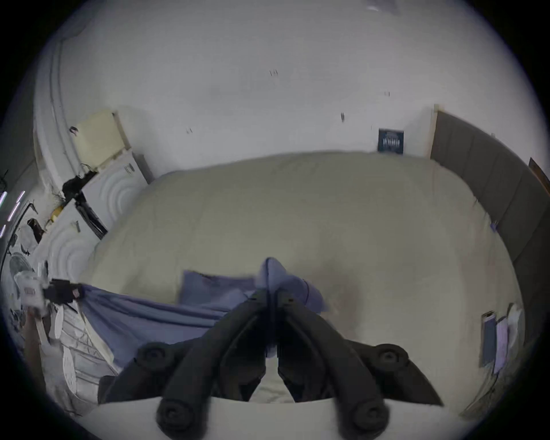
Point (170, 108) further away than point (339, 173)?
yes
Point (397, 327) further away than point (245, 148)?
no
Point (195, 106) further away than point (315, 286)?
yes
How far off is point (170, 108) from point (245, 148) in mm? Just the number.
632
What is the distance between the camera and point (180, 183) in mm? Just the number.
875
